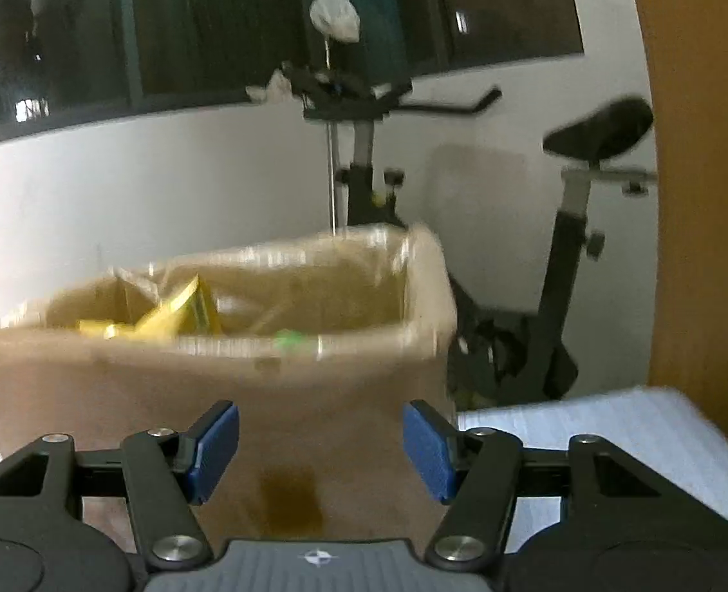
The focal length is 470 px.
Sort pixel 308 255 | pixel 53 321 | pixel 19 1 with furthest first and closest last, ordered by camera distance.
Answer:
pixel 19 1 > pixel 308 255 > pixel 53 321

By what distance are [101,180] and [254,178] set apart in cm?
48.2

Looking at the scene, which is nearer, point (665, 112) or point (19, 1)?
point (665, 112)

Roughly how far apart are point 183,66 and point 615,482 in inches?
62.77

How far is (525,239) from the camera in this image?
4.063ft

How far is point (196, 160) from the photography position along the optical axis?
4.225 ft

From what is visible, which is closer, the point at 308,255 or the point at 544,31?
the point at 308,255

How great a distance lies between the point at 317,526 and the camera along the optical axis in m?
0.22

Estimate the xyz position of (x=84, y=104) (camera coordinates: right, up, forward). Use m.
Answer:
(-0.789, 0.555, 1.134)

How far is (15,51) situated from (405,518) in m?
1.48

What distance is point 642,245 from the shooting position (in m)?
1.00

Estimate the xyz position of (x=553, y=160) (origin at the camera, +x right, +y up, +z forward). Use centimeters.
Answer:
(48.3, 33.5, 111.6)

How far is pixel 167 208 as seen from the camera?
4.062ft

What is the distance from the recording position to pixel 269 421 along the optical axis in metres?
0.20

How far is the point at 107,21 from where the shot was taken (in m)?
1.14

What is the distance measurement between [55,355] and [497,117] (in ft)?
4.00

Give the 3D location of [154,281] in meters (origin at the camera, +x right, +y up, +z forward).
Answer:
(-0.188, 0.013, 0.405)

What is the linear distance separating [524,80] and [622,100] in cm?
46.4

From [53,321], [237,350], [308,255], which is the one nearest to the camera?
[237,350]

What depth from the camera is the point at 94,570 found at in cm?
4.6

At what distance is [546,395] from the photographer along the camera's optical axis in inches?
41.10

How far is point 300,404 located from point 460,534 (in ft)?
0.46

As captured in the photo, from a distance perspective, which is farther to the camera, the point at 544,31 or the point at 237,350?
the point at 544,31
